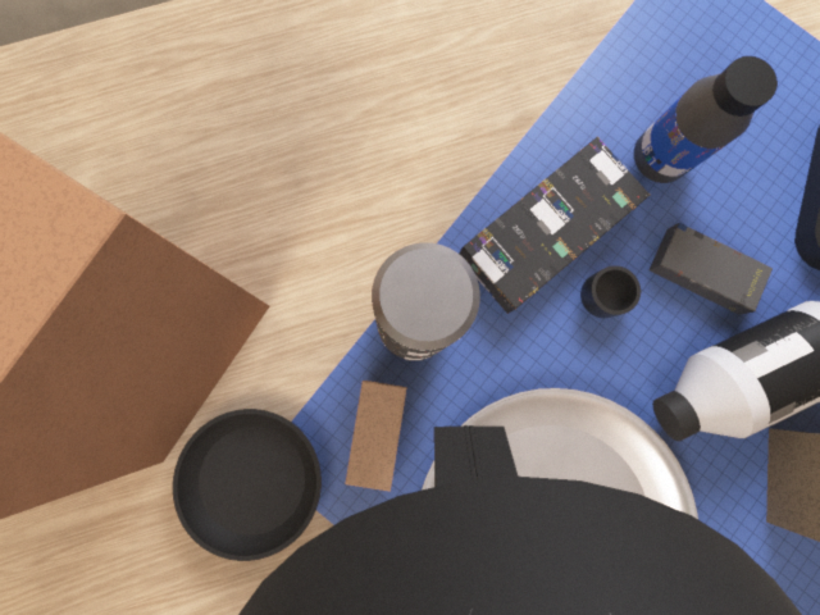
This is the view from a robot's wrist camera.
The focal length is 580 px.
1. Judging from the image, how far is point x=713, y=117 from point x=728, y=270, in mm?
113
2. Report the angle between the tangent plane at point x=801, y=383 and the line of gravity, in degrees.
74
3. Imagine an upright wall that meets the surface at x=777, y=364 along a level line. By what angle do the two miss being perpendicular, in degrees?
17
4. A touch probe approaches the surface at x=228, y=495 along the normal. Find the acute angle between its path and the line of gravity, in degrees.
0
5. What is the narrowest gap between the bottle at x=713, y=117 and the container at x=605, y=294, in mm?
79
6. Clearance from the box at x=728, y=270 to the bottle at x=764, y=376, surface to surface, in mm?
9
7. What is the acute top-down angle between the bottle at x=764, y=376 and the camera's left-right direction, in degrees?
24
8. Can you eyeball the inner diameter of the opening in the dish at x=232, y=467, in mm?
90
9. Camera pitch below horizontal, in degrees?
82
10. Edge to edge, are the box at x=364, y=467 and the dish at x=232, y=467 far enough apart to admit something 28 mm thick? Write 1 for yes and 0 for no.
0
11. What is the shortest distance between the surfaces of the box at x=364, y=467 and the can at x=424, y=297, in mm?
19
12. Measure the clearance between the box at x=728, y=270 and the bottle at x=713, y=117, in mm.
35
